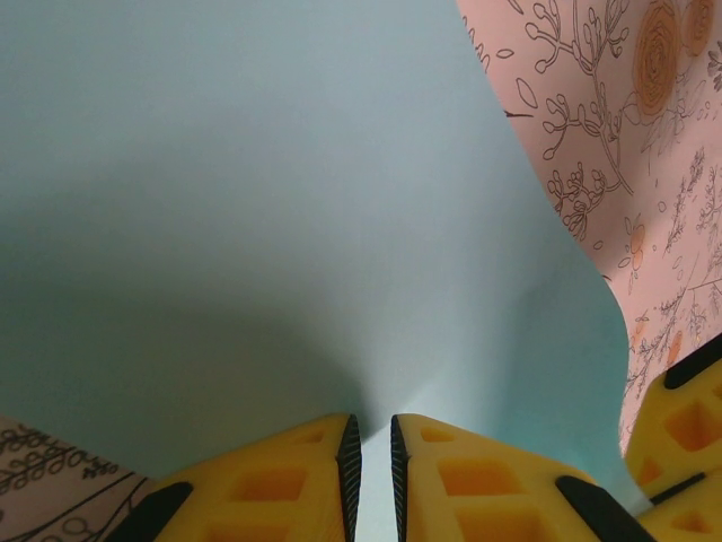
From the hand's current position, the sheet at 282,203 is to the left.
